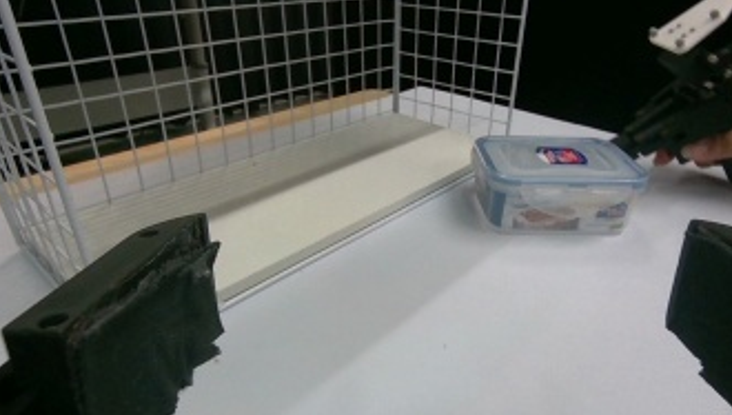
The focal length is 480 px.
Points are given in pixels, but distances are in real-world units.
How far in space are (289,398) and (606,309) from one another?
19.9 cm

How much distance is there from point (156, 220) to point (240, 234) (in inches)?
2.60

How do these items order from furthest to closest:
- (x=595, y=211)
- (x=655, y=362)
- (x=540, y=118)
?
(x=540, y=118) → (x=595, y=211) → (x=655, y=362)

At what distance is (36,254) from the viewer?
0.332 meters

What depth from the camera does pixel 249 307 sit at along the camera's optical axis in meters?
0.295

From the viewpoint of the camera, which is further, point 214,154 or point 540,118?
point 540,118

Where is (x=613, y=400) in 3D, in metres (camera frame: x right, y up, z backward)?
(0.124, -0.096, -0.229)

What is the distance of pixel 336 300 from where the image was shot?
30.0 cm

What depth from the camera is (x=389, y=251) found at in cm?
34.9

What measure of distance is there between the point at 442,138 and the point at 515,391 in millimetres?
323

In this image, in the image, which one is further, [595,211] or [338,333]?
[595,211]

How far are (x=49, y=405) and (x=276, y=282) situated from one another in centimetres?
25.9

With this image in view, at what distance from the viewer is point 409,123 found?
554 millimetres

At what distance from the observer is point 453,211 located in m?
0.403

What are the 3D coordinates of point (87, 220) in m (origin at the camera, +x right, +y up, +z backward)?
(-0.199, -0.010, -0.356)

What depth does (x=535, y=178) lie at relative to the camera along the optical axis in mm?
351

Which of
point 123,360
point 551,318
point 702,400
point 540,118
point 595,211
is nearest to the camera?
point 123,360

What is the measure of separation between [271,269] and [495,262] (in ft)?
0.508

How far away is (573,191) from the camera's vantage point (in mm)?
352

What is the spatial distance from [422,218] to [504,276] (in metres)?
0.093

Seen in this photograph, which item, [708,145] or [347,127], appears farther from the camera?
[347,127]

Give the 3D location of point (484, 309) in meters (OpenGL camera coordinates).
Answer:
(0.074, -0.063, -0.292)

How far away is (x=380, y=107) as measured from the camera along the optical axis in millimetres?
589
